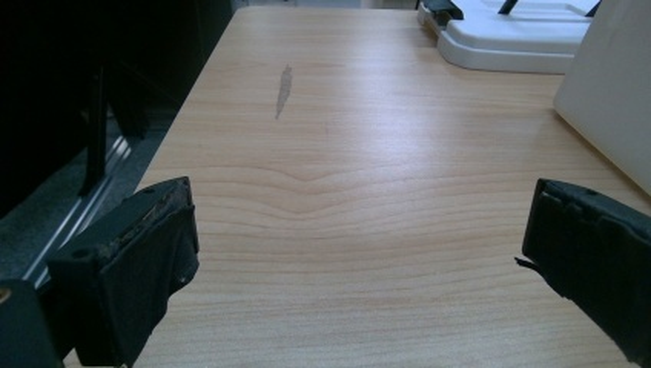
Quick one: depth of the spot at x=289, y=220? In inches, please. 6.0 inches
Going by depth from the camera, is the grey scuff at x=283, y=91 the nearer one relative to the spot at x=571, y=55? yes
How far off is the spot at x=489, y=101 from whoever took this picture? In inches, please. 10.0 inches
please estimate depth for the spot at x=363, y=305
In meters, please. 0.123 meters
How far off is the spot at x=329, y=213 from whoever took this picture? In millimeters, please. 158 millimeters
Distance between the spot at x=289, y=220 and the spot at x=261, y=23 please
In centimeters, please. 29.5 centimeters
